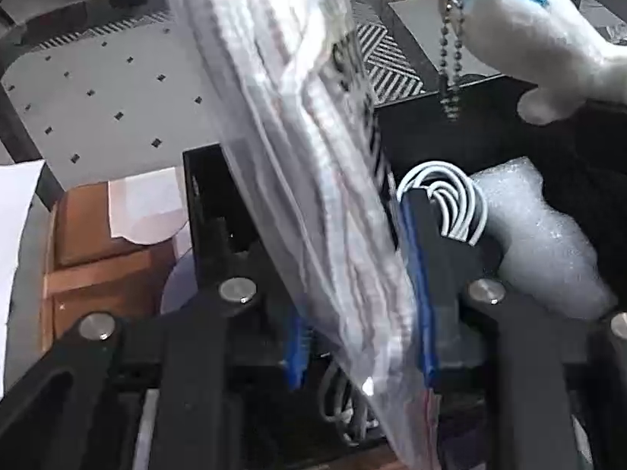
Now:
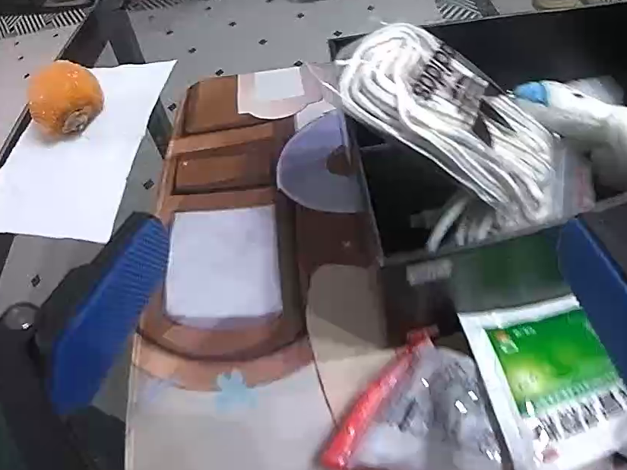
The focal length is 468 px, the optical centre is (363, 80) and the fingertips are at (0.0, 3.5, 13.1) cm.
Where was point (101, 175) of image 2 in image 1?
out of view
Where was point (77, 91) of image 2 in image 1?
out of view
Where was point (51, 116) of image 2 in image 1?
out of view
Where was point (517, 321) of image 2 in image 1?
out of view
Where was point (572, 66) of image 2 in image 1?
[483, 148]
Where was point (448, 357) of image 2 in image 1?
out of view
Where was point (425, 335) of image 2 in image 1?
out of view
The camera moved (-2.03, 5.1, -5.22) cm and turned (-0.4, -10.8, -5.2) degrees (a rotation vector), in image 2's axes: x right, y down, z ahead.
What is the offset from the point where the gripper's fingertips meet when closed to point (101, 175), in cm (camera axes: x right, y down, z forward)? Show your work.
In image 1: out of view, so can't triangulate
Depth ≈ 25.4 cm
Right of the camera ≈ -16.3 cm
Down from the camera ≈ 5.9 cm
Offset = (right, down, depth) - fingertips = (-16.3, 5.9, 25.4) - (0.0, 3.5, 13.1) = (-16.3, 2.4, 12.3) cm
If I closed now, would that point be between the fingertips? no
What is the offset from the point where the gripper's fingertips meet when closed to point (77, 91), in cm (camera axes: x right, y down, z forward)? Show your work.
In image 1: out of view, so can't triangulate
Depth ≈ 27.2 cm
Right of the camera ≈ -19.3 cm
Down from the camera ≈ 0.7 cm
Offset = (right, down, depth) - fingertips = (-19.3, 0.7, 27.2) - (0.0, 3.5, 13.1) = (-19.3, -2.8, 14.1) cm
If I closed now, would that point be between the fingertips? no
